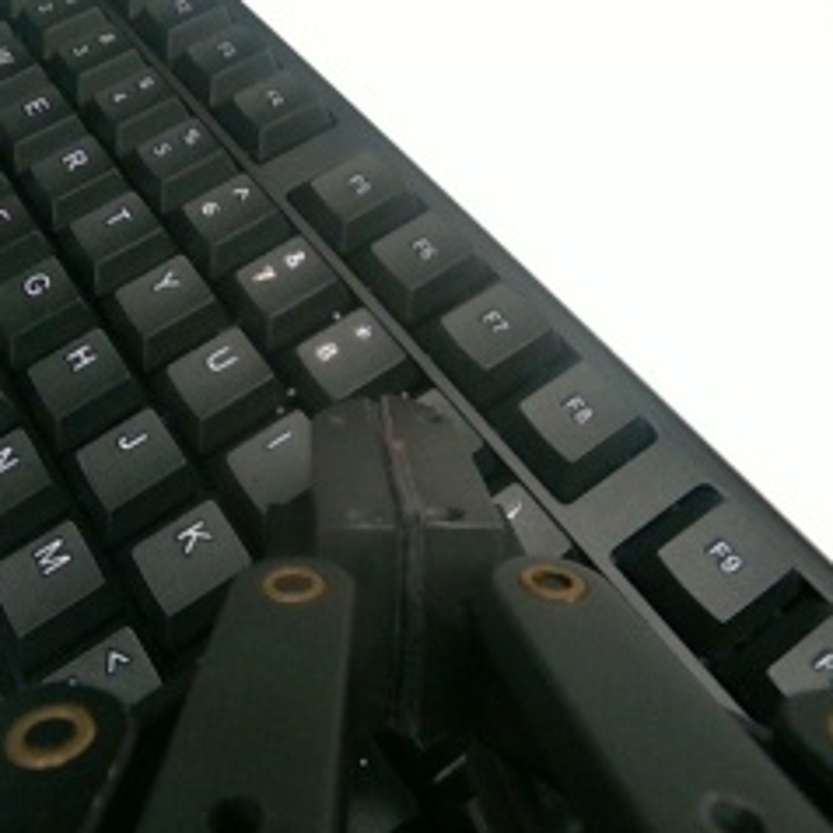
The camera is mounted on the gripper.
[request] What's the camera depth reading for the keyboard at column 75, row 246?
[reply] about 13.8 centimeters
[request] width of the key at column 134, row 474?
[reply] about 1.6 centimeters
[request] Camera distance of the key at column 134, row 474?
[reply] about 11.5 centimeters
